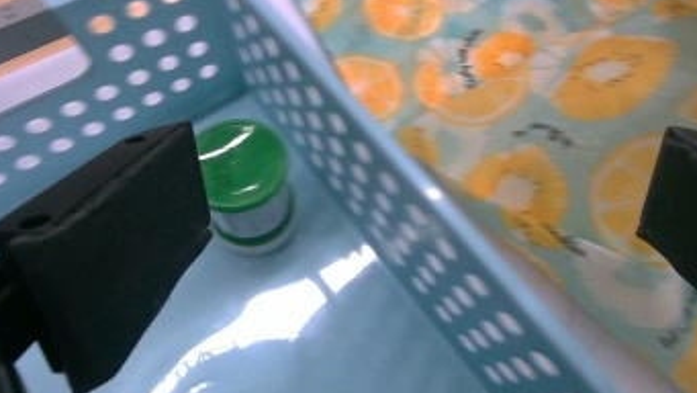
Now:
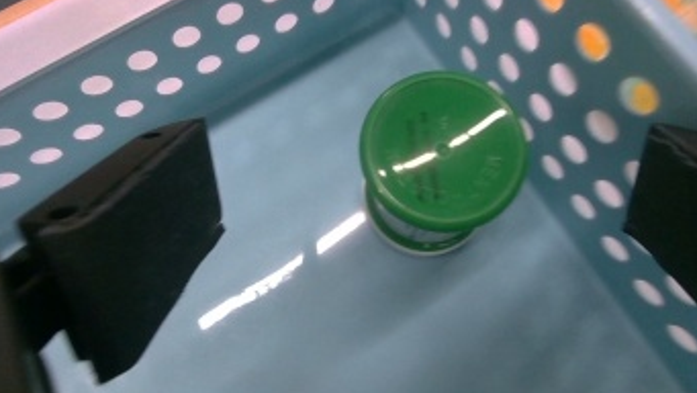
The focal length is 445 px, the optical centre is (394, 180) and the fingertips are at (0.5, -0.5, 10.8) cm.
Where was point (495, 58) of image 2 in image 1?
[302, 115]
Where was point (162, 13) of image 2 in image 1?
[53, 93]
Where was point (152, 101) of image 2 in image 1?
[47, 156]
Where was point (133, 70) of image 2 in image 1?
[31, 133]
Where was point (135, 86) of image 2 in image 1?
[33, 145]
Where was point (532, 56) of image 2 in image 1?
[321, 110]
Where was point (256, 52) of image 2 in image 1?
[132, 119]
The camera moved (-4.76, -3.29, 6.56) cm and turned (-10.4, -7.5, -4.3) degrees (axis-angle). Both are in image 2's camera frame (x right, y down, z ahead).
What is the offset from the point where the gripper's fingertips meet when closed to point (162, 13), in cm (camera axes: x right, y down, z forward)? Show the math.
Match in image 1: (53, 93)
Lens distortion: small, but there's too little parallax to triangulate reliably
Depth by eye: about 12.4 cm
Right of the camera = (x - centre x) * depth / focal length = (162 - 394) * 12.4 / 445 = -6.5 cm
Down from the camera = (y - centre y) * depth / focal length = (13 - 180) * 12.4 / 445 = -4.7 cm
Offset = (right, down, depth) - fingertips = (-6.5, -4.7, 12.4) - (0.5, -0.5, 10.8) = (-7.0, -4.2, 1.6) cm
If I closed now, would that point be between the fingertips? no
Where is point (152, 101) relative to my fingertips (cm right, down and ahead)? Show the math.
Match in image 1: (47, 156)
Lens distortion: small
With the camera's turn undone = (47, 156) rotated by (10.4, 7.5, 4.3) degrees = (129, 56)
Parallax in y = 56 - 101 = -45 px
Pixels from centre = 56 - 180 = -124 px
Depth = (focal length * move down - pixels from centre * move ahead) / parallax = (445 * (-3.29) - (-124) * 6.56) / (-45) = (-1464.05 - (-813.44)) / (-45) = -650.61 / (-45) = 14.5 cm
Right of the camera = (x - centre x) * depth / focal length = (152 - 394) * 14.5 / 445 = -7.9 cm
Down from the camera = (y - centre y) * depth / focal length = (101 - 180) * 14.5 / 445 = -2.6 cm
Offset = (right, down, depth) - fingertips = (-7.9, -2.6, 14.5) - (0.5, -0.5, 10.8) = (-8.4, -2.1, 3.7) cm
If I closed now, would that point be between the fingertips? no
